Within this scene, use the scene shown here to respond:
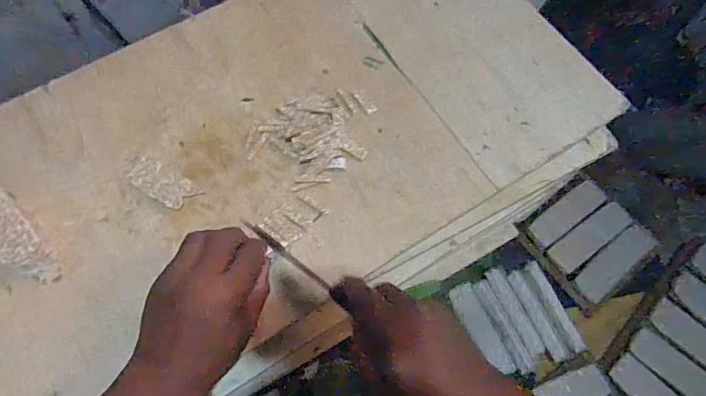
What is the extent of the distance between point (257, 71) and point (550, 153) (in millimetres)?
353

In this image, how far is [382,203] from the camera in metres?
0.51

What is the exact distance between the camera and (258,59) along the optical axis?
580 millimetres

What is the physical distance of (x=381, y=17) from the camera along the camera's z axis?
609mm

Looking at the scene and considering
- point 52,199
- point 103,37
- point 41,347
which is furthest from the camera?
point 103,37

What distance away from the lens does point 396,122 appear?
54.9 centimetres

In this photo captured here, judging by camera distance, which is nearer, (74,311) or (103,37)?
(74,311)

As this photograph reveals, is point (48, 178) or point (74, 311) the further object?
point (48, 178)

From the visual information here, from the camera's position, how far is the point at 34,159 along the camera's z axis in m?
0.54

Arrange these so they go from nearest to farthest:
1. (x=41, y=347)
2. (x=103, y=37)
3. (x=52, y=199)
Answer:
(x=41, y=347) < (x=52, y=199) < (x=103, y=37)

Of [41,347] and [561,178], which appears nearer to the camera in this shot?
[41,347]

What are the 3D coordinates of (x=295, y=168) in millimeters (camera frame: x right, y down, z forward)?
(-63, -32, 520)

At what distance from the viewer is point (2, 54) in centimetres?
56.8

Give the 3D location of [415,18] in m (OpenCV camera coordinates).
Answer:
(0.080, -0.229, 0.610)

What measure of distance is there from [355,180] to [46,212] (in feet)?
1.09

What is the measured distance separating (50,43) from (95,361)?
0.39m

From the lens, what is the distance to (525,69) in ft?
1.90

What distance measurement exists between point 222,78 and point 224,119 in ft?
0.19

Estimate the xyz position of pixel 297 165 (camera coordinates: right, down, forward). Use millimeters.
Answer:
(-60, -36, 520)

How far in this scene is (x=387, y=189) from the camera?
0.52 meters

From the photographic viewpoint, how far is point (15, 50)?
57.3 cm

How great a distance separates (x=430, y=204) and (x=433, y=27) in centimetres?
24.1

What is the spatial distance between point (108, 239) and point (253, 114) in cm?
20.5
